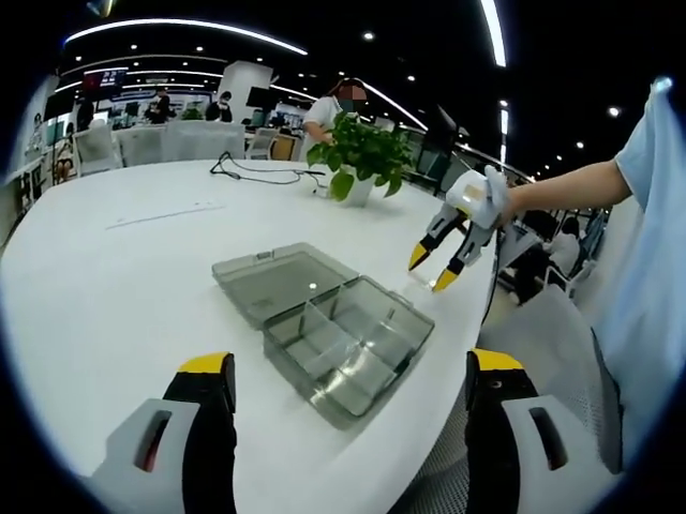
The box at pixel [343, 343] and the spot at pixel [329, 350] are 2.1 centimeters apart.
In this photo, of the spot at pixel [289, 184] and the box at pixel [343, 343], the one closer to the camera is the box at pixel [343, 343].
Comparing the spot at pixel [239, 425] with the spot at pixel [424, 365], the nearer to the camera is the spot at pixel [239, 425].
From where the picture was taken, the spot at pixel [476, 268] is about 59.9 centimeters away.
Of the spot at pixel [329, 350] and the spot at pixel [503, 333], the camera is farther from the spot at pixel [503, 333].
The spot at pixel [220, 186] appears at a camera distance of 56.8 centimeters.
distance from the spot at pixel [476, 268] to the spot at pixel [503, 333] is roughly 35.4 centimeters
